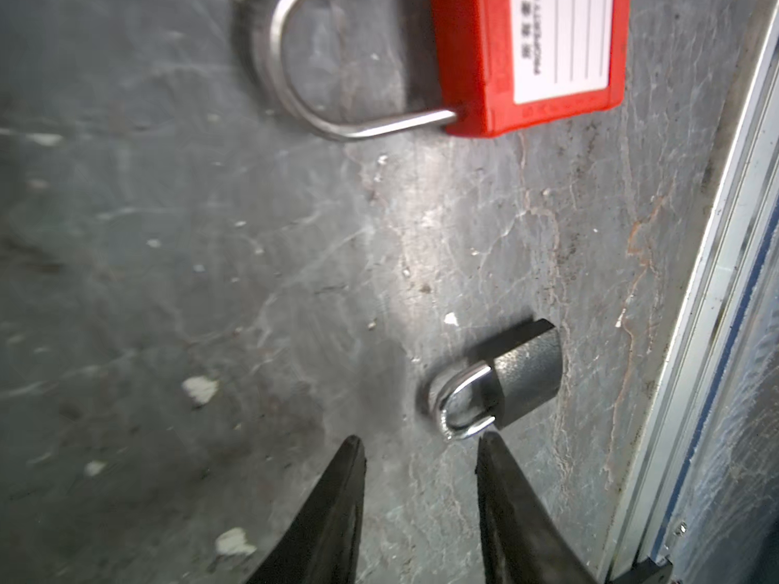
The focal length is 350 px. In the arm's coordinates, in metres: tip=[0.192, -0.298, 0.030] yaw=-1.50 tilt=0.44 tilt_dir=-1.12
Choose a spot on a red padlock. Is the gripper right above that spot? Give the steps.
Red padlock: pixel (531, 26)
Where the gripper would land: (390, 405)
Offset right in the picture ≈ 0.027 m
Offset up in the picture ≈ 0.099 m
Picture right, in the arm's axes = (cos(yaw), sin(yaw)) = (cos(-1.50), sin(-1.50)) = (0.071, -0.997)
Picture up, in the arm's axes = (-sin(yaw), cos(yaw)) = (0.997, 0.071)
Move = offset right * picture right + offset up * picture up = 0.027 * (0.071, -0.997) + 0.099 * (0.997, 0.071) = (0.101, -0.020) m
Target = tip + move = (0.192, -0.298) + (0.101, -0.020) = (0.293, -0.318) m
Distance to move = sqrt(0.101^2 + (-0.020)^2) = 0.103 m
Lined up (within 0.02 m)? 0.103 >= 0.02, so no
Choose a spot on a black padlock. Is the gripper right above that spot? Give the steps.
Black padlock: pixel (517, 373)
Where the gripper would land: (390, 405)
Offset right in the picture ≈ 0.041 m
Offset up in the picture ≈ 0.008 m
Picture right, in the arm's axes = (cos(yaw), sin(yaw)) = (cos(-1.50), sin(-1.50)) = (0.071, -0.997)
Picture up, in the arm's axes = (-sin(yaw), cos(yaw)) = (0.997, 0.071)
Move = offset right * picture right + offset up * picture up = 0.041 * (0.071, -0.997) + 0.008 * (0.997, 0.071) = (0.011, -0.040) m
Target = tip + move = (0.192, -0.298) + (0.011, -0.040) = (0.203, -0.338) m
Distance to move = sqrt(0.011^2 + (-0.040)^2) = 0.041 m
Lined up (within 0.02 m)? 0.041 >= 0.02, so no
